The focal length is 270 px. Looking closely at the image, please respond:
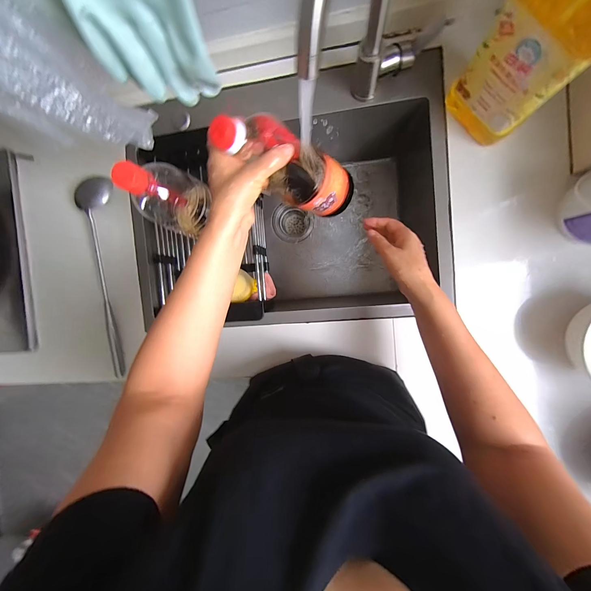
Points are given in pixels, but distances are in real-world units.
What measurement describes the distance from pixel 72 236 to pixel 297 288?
0.547 m

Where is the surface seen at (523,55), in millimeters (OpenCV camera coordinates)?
(259, -273, 305)

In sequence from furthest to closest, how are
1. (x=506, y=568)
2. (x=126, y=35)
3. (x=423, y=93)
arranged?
(x=423, y=93) > (x=126, y=35) > (x=506, y=568)

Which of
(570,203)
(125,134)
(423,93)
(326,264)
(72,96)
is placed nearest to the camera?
(72,96)

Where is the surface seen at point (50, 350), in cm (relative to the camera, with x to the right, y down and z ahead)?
(-56.7, 12.6, 61.9)

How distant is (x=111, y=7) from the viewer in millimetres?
199

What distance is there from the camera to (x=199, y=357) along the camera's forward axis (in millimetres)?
301

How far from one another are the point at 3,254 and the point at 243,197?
0.657m

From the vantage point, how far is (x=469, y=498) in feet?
0.595

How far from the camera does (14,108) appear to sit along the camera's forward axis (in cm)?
27.2

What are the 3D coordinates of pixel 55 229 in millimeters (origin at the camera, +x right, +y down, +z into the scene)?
(-542, -150, 605)

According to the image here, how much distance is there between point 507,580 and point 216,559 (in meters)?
0.158

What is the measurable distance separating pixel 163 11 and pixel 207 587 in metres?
0.376

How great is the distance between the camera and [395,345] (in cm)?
48.2

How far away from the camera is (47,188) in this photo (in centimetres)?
58.7

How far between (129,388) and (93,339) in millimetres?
554

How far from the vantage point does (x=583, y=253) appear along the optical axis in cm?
47.1

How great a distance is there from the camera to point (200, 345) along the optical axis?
11.83 inches

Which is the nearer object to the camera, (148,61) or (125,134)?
(148,61)

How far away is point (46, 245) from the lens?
0.599 metres

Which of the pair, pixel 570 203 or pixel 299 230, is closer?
pixel 570 203

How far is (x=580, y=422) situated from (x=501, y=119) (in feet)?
1.681

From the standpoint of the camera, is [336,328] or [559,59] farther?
[336,328]
